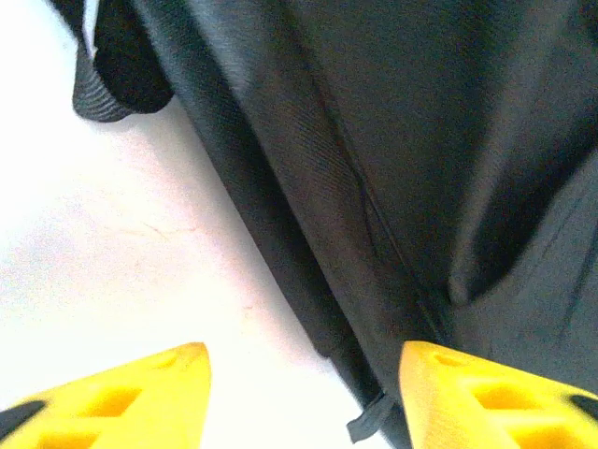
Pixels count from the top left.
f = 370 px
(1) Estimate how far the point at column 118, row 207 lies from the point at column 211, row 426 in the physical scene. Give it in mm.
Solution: 97 mm
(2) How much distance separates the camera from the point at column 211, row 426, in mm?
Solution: 151 mm
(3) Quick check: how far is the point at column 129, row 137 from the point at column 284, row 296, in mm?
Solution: 84 mm
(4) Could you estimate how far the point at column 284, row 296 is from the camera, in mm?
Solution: 152 mm
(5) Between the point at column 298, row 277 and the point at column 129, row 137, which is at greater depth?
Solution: the point at column 298, row 277
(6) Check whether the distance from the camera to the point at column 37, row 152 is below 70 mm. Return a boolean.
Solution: false
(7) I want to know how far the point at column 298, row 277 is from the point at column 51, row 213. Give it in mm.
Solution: 88 mm
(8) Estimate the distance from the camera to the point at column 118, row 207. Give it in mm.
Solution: 124 mm
